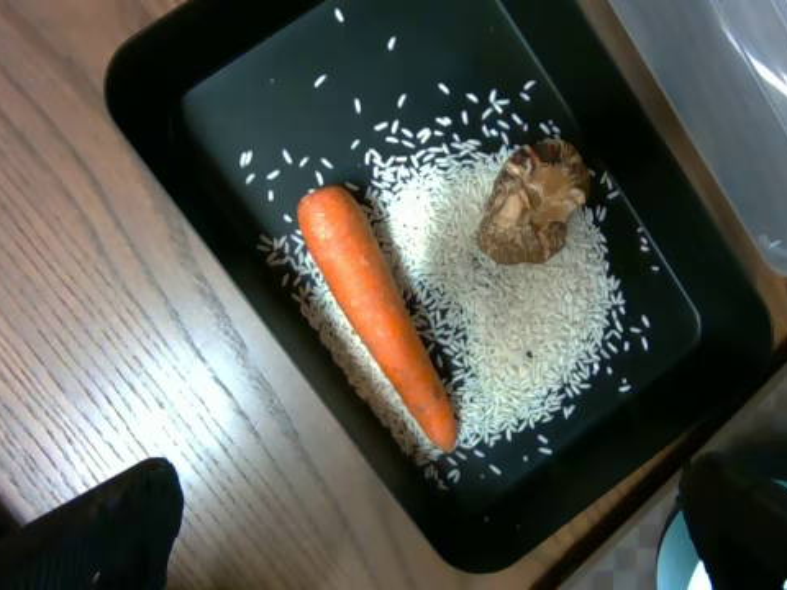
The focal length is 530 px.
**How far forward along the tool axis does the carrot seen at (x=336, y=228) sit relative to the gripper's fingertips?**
About 6 inches, forward only.

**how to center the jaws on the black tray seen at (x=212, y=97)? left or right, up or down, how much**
4 inches left and 2 inches up in the gripper's own frame.

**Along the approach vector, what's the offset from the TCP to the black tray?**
7 inches more.

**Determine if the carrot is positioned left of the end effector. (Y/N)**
Y

